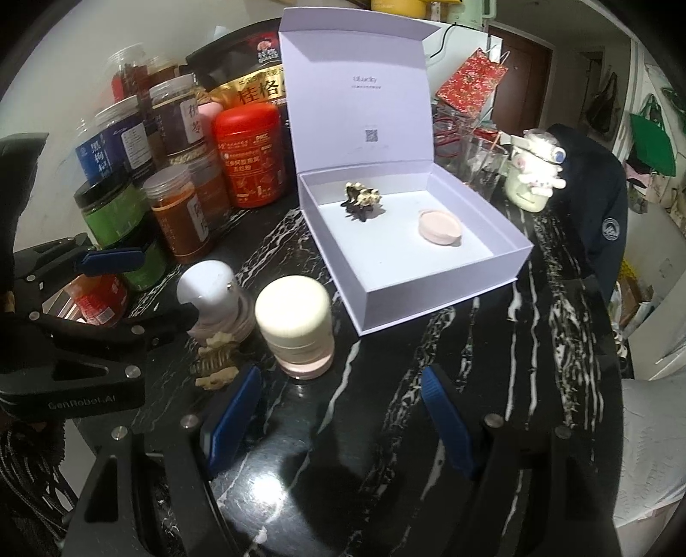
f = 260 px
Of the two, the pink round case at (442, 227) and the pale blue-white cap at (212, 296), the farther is the pink round case.
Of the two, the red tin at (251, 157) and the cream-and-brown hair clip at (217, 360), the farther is the red tin.
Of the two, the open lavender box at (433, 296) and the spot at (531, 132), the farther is the spot at (531, 132).
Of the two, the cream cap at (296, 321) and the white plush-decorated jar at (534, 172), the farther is the white plush-decorated jar.
